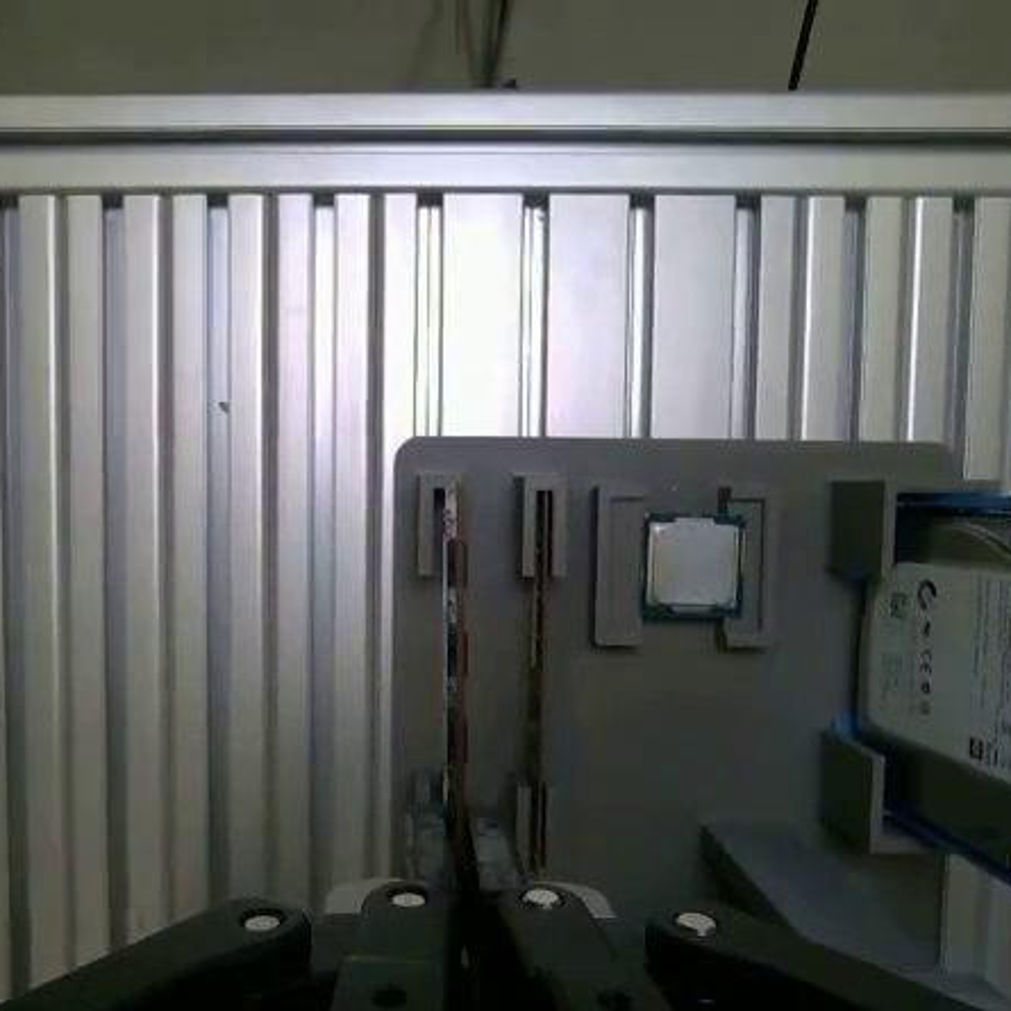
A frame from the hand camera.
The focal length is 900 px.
1. Can I get the width of the square silver processor @ column 694, row 550 (centimeters)? Return JSON.
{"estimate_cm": 3.3}
2. How far back from the lens is the square silver processor @ column 694, row 550 (centimeters)? Return JSON.
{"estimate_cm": 31.8}
